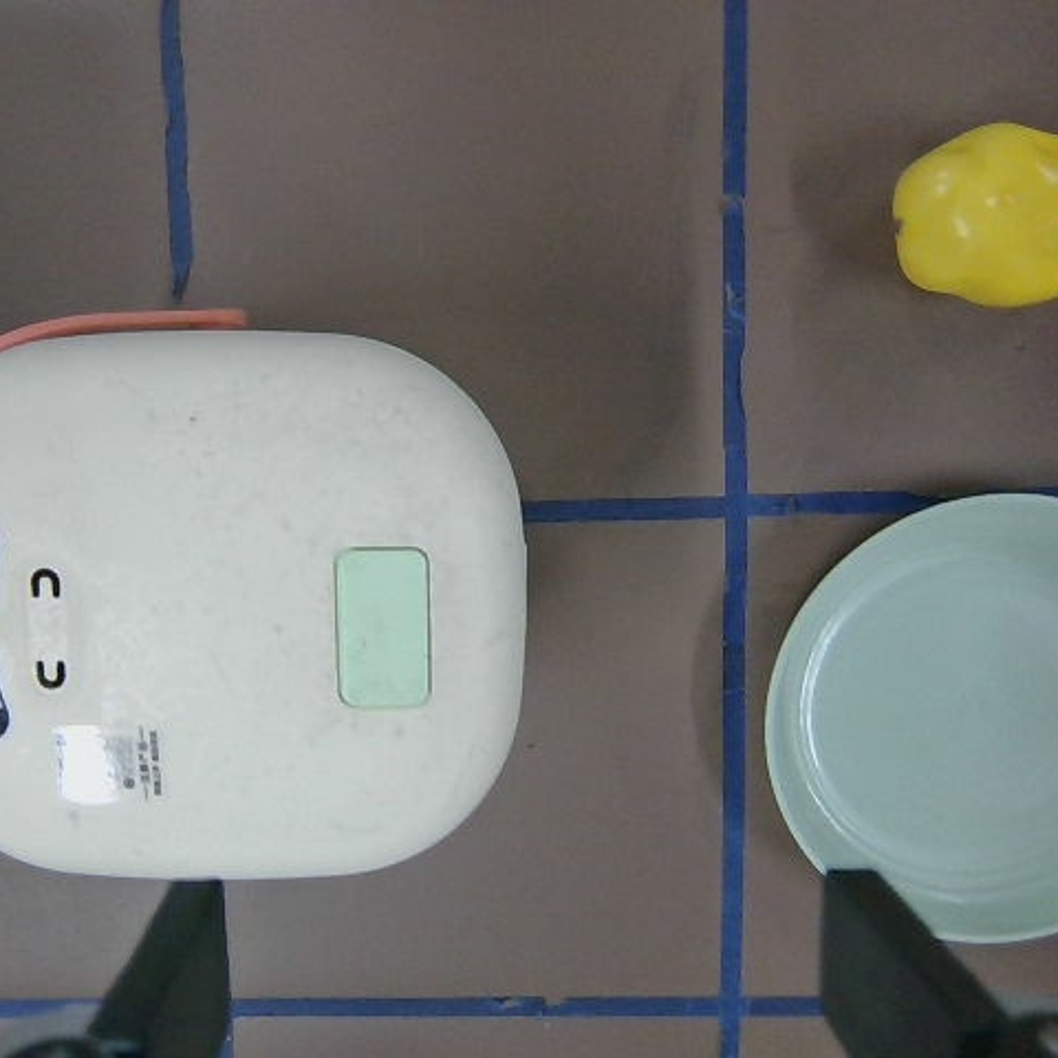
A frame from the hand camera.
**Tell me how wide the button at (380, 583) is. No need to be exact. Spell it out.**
twenty-five millimetres

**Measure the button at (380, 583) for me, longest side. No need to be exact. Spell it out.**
forty-four millimetres

